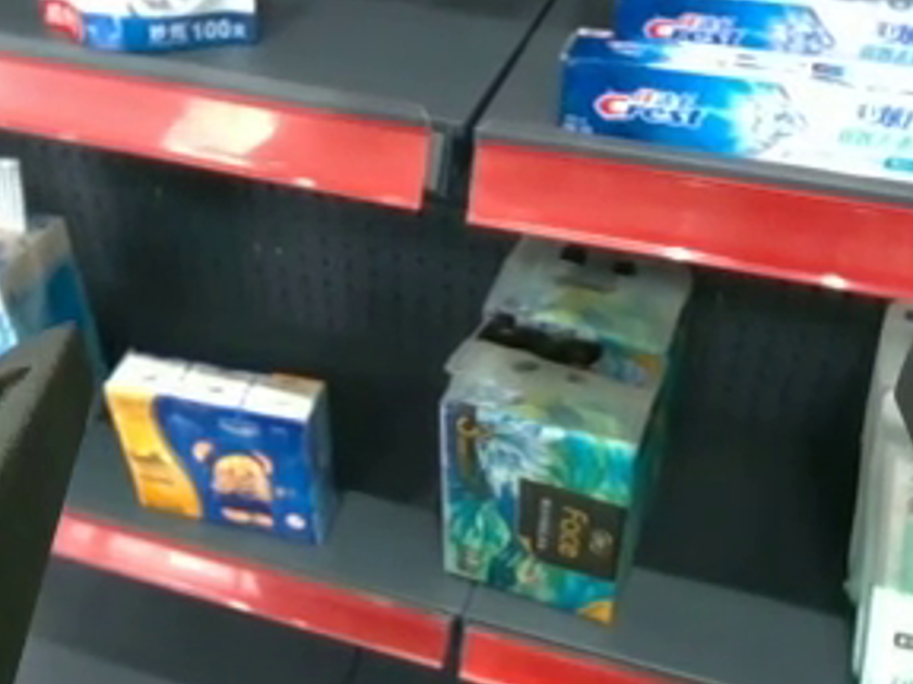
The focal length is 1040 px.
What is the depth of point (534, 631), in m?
0.753
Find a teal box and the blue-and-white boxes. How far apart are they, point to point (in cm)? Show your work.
Teal box: pixel (543, 457), depth: about 66.9 cm
Blue-and-white boxes: pixel (787, 109), depth: about 46.6 cm
Offset in the image plane: about 18.8 cm
Depth offset = 66.9 - 46.6 = 20.3 cm
Total distance = sqrt(offset in the image plane^2 + depth offset^2) = sqrt(18.8^2 + 20.3^2) = 27.7 cm
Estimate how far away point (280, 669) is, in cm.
111.7
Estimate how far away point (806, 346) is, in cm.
86.3
